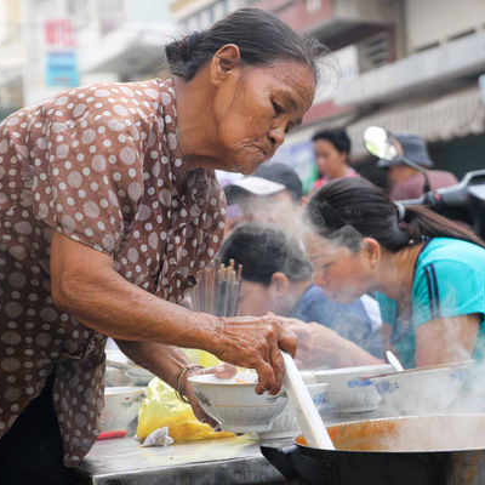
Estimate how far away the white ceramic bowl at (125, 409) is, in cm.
230.7
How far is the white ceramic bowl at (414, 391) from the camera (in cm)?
210.4
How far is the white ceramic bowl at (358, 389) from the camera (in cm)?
233.6
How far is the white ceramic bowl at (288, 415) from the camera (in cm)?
207.8
